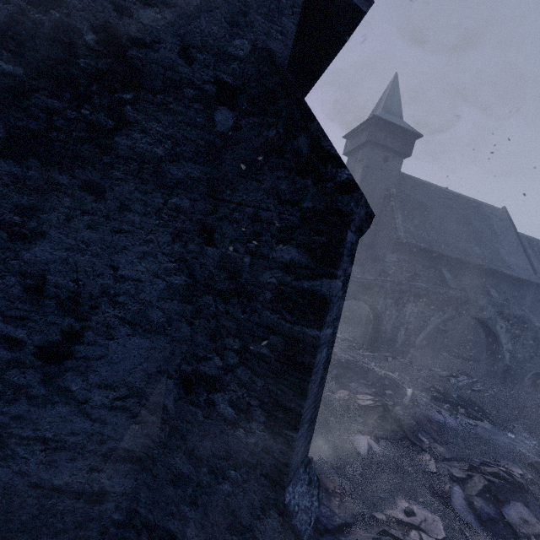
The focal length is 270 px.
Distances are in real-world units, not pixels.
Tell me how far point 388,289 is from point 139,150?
14.1 metres

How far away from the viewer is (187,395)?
2760 mm

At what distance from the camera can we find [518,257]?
21938 mm

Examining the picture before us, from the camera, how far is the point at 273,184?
240cm

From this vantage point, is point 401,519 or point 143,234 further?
point 401,519

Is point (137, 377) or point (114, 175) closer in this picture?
point (114, 175)

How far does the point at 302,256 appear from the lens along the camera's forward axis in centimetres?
229

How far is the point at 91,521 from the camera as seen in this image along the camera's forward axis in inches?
115

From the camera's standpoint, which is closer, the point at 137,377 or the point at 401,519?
the point at 137,377

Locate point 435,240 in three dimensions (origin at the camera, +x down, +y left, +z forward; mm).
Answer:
(-2091, -11907, 19391)

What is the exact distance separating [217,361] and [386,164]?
856 inches

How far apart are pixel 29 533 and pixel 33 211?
3325 mm

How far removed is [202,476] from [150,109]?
3.56 metres

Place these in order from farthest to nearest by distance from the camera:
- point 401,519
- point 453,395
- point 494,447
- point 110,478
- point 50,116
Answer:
point 453,395 > point 494,447 > point 401,519 > point 110,478 > point 50,116

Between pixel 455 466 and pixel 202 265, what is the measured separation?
7.92m

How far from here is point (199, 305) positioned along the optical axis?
9.05 feet

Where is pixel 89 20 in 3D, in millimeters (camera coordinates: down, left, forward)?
(-2181, 1575, 2361)

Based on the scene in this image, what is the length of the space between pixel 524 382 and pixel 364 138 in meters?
18.7

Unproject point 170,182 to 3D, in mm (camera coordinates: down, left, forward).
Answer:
(-858, 975, 2654)

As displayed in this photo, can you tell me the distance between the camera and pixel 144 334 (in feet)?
9.16

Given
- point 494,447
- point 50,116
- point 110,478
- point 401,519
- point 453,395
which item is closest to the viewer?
point 50,116

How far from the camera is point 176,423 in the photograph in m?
2.79

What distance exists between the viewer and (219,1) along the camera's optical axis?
2.54 m
